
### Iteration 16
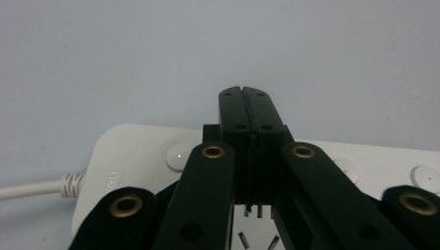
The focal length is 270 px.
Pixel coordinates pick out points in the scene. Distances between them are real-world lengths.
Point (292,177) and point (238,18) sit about 19.5 cm from each other.
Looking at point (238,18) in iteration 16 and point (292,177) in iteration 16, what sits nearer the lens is point (292,177) in iteration 16.

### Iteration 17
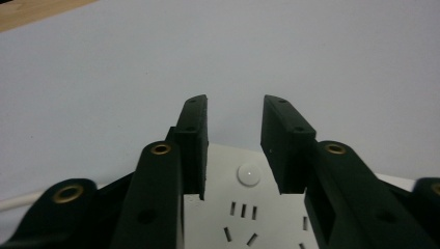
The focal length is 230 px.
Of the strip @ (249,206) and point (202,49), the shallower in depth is the strip @ (249,206).

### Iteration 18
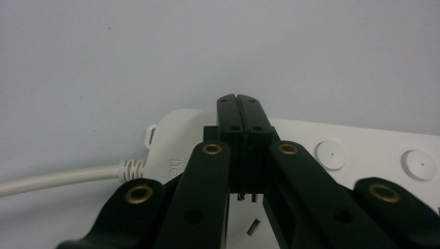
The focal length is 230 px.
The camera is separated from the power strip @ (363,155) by 11.6 cm.
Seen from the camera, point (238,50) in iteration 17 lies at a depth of 25.0 cm.
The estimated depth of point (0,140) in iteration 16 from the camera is 18.2 cm.
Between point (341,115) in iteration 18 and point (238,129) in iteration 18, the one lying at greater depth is point (341,115) in iteration 18.
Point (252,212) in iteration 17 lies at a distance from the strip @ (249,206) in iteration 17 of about 0.3 cm.
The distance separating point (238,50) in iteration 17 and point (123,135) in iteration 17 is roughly 15.0 cm.
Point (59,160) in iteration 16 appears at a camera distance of 17.4 cm.
